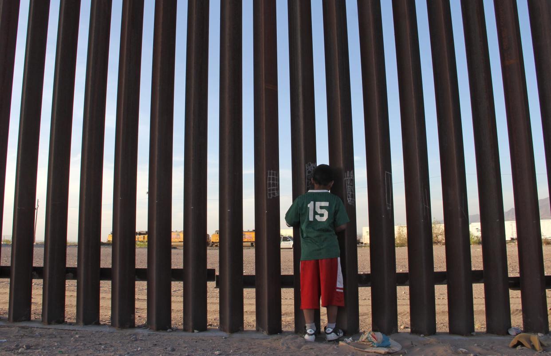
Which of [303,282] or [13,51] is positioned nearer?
[303,282]

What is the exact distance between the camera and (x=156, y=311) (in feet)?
12.6

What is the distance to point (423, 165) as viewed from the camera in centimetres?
381

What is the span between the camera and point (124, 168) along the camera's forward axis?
4.01 m

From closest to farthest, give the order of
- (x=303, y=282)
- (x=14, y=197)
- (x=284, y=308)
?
(x=303, y=282) < (x=14, y=197) < (x=284, y=308)

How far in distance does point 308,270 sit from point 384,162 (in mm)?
1161

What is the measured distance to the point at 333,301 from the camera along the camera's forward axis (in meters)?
3.50

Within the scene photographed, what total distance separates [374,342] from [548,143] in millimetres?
2368

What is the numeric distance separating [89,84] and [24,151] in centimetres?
93

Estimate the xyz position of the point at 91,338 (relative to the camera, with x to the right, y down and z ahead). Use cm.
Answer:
(-151, 132, 359)

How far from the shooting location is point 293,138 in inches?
153

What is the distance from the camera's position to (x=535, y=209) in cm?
378

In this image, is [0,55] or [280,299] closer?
[280,299]

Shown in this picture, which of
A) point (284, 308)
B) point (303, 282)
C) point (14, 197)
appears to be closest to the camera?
point (303, 282)

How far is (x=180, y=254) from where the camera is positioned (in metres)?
25.1

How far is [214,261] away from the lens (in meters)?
17.8

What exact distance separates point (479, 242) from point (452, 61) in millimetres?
35647

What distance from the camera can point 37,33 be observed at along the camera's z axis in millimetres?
4453

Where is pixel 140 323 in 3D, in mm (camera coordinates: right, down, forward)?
(-1457, 1570, 4707)

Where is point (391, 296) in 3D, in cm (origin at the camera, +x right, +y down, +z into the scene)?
(98, 100, 369)

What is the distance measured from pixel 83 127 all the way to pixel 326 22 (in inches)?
99.0

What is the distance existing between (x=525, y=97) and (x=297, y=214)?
7.72 ft

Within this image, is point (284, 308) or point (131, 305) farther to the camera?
point (284, 308)
